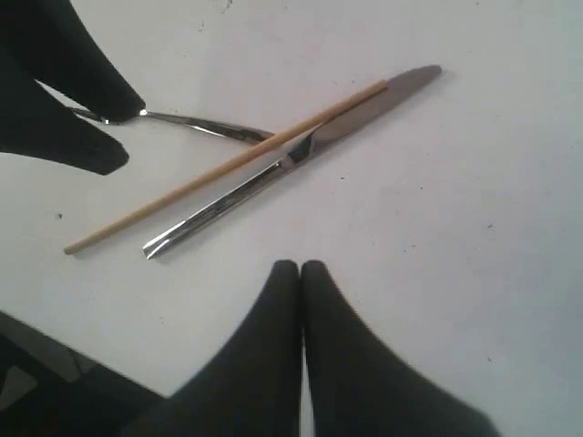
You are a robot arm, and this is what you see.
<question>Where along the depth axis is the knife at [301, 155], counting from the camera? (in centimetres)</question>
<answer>approx. 27.1 centimetres</answer>
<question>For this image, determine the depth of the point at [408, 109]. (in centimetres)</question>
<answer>approx. 26.1 centimetres</answer>
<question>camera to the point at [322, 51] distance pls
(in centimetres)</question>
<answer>approx. 28.1 centimetres</answer>
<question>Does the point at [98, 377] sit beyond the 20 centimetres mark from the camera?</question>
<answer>yep</answer>
